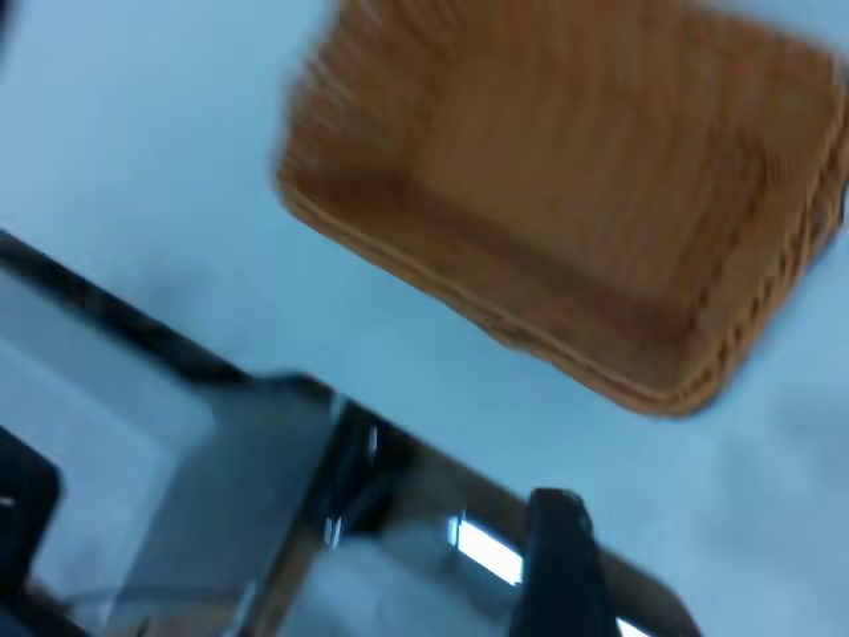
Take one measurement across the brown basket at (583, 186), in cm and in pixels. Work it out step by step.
Physical span ≈ 32.5 cm
Edges: (334, 23), (805, 269)
Span in pixels = sqrt((805 - 334)^2 + (269 - 23)^2) = 531 px
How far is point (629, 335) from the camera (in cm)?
53.3
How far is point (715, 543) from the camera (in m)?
0.534
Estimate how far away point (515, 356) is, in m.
0.595
